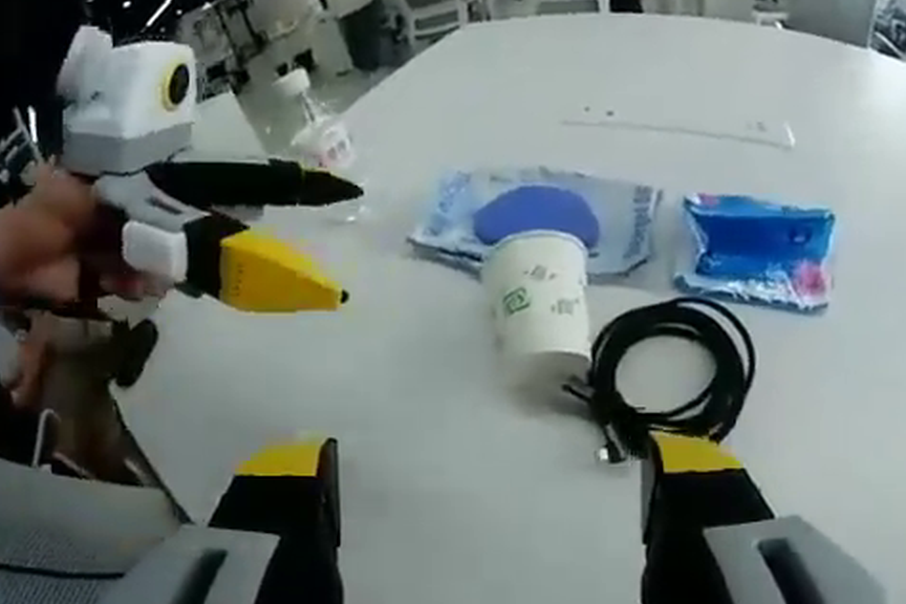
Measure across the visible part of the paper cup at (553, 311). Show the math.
Actual size ≈ 5.7 cm
Opposite edges: (491, 314), (587, 310)
Size in the image = √((587 - 491)² + (314 - 310)²) = 96 px
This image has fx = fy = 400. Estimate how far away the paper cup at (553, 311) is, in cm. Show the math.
Depth = focal length × actual size / size in the image = 400 × 5.7 / 96 = 23.8 cm
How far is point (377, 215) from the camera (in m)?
0.426
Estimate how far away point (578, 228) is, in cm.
31.9
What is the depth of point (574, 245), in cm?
25.4
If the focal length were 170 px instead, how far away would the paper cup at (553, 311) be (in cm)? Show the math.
Depth = focal length × actual size / size in the image = 170 × 5.7 / 96 = 10.1 cm
